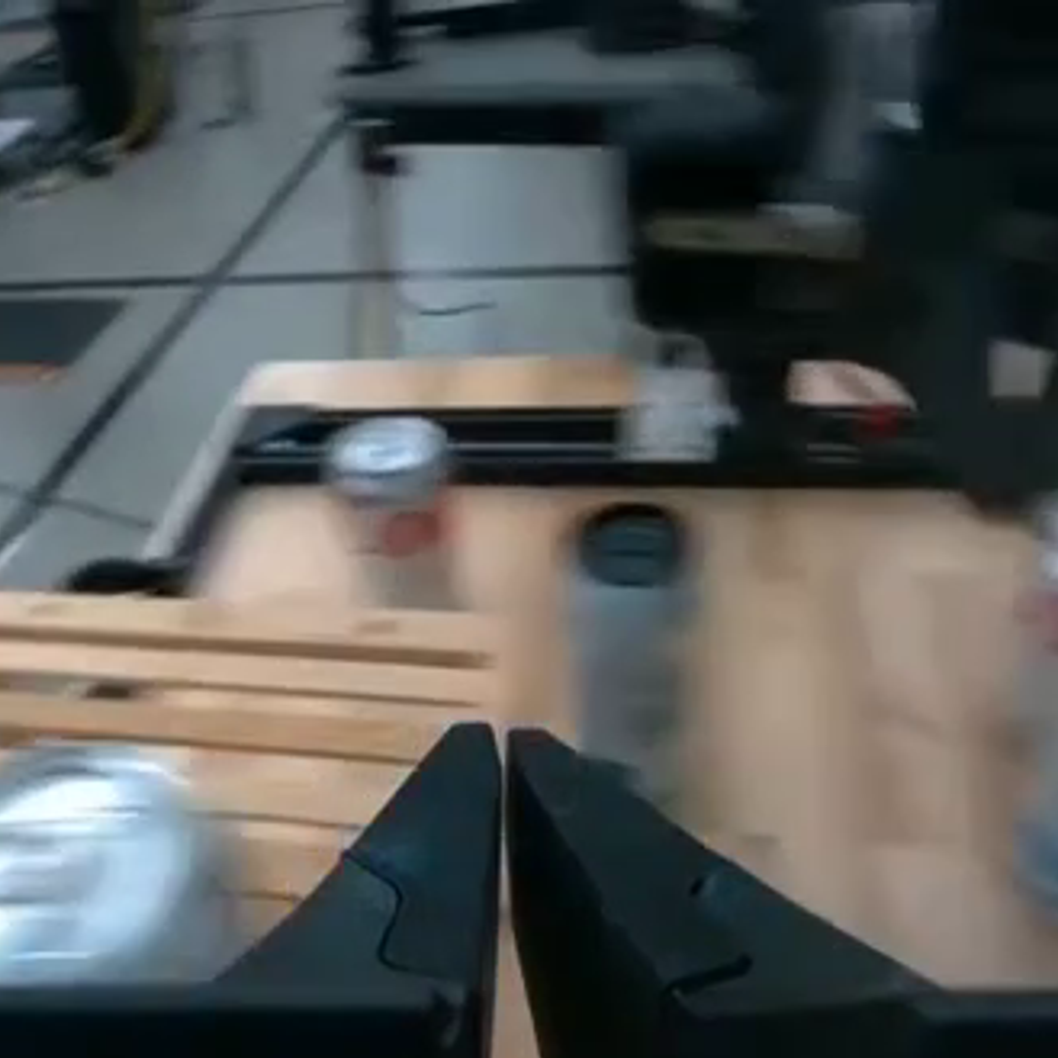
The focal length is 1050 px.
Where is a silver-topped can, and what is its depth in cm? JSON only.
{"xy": [390, 455], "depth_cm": 55.8}
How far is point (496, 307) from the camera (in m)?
2.749
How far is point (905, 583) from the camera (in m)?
0.606
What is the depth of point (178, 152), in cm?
409.6
